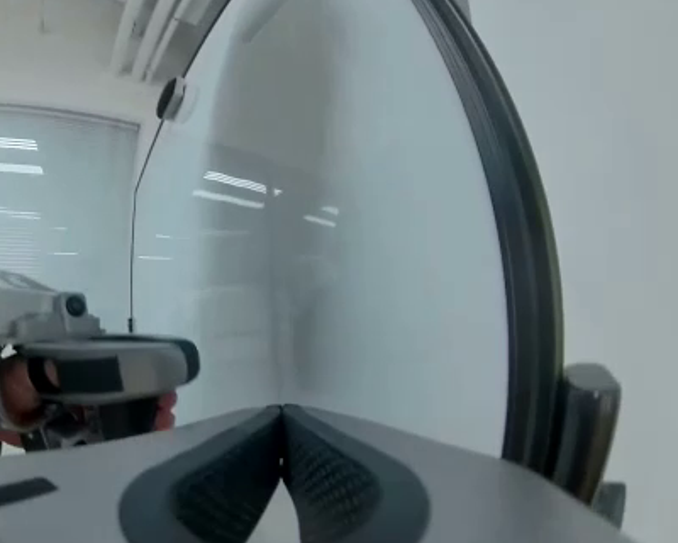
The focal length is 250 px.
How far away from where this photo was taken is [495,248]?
9.9cm

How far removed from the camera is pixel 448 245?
0.368 ft

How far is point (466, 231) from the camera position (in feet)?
0.351

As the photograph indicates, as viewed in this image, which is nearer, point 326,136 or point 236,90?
point 326,136

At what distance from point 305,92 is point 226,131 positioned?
14.4 cm

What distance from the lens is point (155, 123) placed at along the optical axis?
4.168ft

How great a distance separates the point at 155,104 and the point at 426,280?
6.710 feet

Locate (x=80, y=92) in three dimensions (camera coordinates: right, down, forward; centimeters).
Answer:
(-149.7, -115.3, 88.0)

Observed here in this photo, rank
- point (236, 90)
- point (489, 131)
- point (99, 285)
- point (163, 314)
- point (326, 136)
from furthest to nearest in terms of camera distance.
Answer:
point (99, 285)
point (163, 314)
point (236, 90)
point (326, 136)
point (489, 131)

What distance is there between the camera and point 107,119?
1.035 metres

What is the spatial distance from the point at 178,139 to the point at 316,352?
1.676 ft

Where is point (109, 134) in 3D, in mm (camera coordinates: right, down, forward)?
(-1329, -862, 1050)

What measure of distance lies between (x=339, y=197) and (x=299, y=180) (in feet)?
0.141

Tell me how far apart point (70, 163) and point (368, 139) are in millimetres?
1728

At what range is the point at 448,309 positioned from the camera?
0.111 meters

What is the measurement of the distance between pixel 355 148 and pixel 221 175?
193 mm

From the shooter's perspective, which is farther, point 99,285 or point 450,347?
point 99,285

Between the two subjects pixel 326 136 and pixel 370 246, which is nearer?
pixel 370 246

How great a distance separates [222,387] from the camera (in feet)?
0.825

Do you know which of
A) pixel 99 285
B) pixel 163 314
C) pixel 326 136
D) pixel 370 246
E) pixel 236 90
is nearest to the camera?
pixel 370 246

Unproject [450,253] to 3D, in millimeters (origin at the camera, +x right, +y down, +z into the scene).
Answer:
(48, -8, 112)

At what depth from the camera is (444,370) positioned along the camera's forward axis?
110 mm

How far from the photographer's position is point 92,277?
0.956 meters
